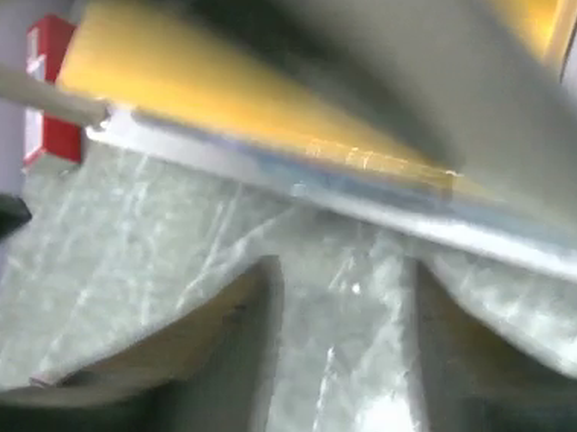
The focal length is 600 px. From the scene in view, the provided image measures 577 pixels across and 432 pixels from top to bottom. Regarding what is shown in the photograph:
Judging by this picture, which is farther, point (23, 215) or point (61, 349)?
point (61, 349)

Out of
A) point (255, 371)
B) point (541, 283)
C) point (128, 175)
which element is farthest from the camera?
point (128, 175)

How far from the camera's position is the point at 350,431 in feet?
1.297

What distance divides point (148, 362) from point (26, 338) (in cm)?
67.2

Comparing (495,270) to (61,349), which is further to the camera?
(61,349)

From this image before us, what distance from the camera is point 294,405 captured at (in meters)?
0.430

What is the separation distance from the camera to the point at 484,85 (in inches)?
3.06

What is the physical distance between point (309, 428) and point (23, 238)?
0.473 m

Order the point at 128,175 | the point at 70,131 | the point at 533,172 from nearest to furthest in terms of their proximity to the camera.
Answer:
the point at 533,172 → the point at 128,175 → the point at 70,131

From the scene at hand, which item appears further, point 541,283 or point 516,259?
point 541,283

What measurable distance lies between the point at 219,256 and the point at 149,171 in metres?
0.139

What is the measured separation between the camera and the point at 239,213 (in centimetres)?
50.2

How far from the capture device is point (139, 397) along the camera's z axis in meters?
0.068

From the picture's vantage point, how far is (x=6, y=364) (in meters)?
0.710

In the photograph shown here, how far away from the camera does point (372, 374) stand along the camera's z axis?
0.392 meters

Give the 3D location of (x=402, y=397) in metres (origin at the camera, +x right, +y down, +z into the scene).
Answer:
(0.072, 0.114, 0.374)

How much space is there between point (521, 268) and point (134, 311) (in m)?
0.367

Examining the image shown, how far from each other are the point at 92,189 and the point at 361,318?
1.225 feet

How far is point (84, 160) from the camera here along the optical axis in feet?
2.228

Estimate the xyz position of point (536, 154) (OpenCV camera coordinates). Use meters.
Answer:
(0.040, -0.010, 0.093)

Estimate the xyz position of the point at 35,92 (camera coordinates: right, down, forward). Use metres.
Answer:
(-0.196, -0.097, 0.489)

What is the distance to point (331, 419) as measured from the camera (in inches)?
16.05

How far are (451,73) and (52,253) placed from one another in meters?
0.675
